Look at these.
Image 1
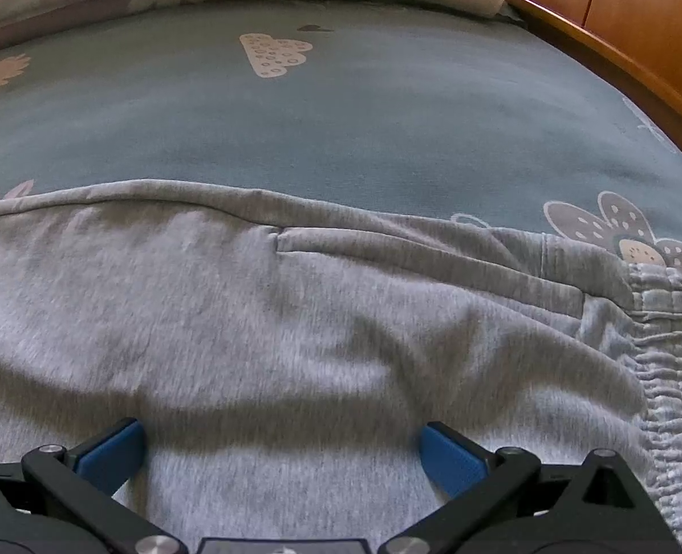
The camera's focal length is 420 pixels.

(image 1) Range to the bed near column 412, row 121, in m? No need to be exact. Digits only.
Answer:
0.28
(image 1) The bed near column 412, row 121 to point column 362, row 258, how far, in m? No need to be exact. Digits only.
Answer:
0.15
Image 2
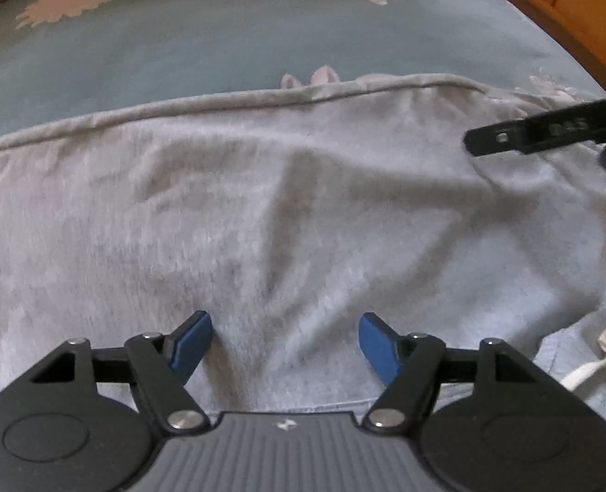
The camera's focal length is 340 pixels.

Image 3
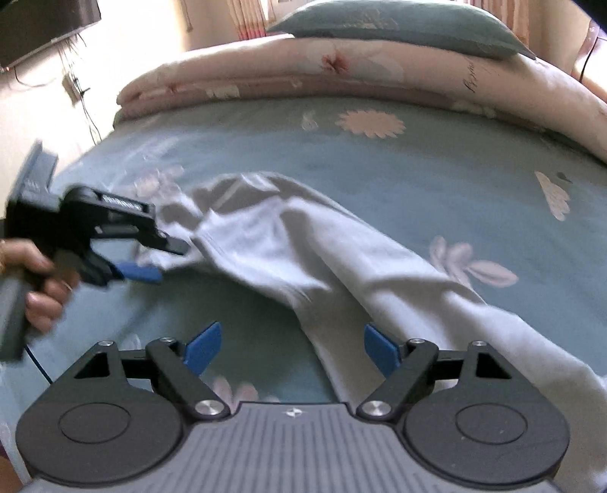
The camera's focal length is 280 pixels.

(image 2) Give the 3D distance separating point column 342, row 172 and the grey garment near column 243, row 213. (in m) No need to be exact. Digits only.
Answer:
0.06
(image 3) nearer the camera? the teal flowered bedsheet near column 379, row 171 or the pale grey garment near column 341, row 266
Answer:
pale grey garment
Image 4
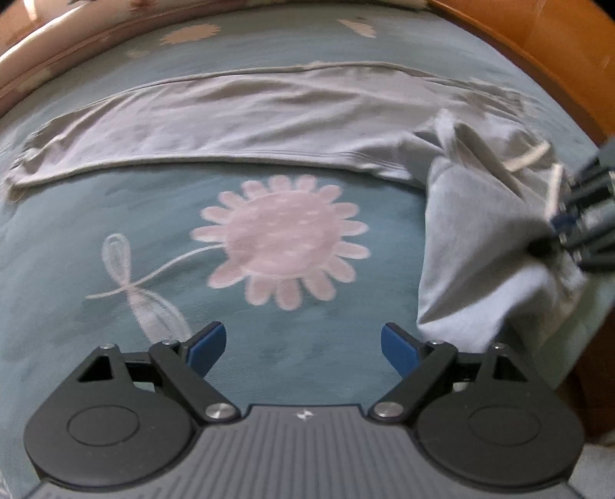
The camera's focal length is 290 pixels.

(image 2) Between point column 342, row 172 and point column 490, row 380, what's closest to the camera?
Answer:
point column 490, row 380
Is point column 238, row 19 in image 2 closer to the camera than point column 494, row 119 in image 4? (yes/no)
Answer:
yes
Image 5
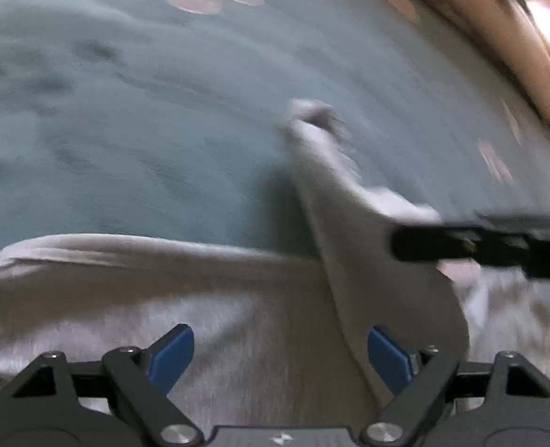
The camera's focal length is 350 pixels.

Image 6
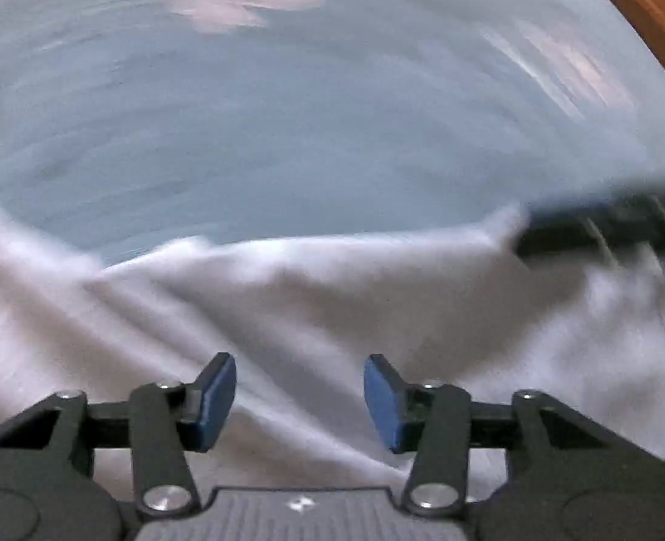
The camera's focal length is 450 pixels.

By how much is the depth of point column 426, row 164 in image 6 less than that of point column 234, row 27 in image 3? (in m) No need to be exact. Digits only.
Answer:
1.37
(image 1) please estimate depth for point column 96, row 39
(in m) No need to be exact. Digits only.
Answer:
0.40
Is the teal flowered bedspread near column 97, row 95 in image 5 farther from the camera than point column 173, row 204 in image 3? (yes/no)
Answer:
no
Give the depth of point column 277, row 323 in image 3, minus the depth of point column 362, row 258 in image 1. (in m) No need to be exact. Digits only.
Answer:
0.07
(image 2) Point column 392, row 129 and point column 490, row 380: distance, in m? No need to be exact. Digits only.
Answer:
0.19
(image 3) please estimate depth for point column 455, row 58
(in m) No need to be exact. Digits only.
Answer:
0.43
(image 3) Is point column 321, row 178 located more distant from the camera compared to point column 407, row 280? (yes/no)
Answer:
yes
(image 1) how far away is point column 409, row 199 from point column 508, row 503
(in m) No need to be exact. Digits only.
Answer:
0.17
